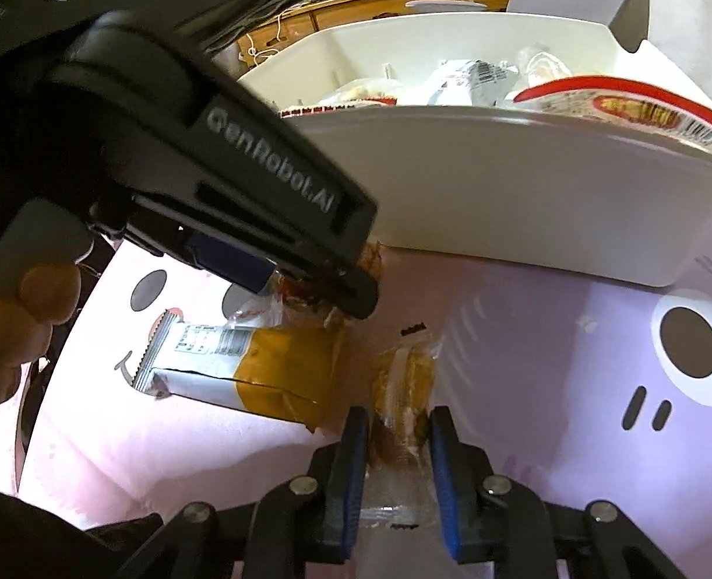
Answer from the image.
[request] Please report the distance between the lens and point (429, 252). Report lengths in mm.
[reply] 198
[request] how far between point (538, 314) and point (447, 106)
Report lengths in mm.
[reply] 107
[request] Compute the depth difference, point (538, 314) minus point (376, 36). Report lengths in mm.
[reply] -133
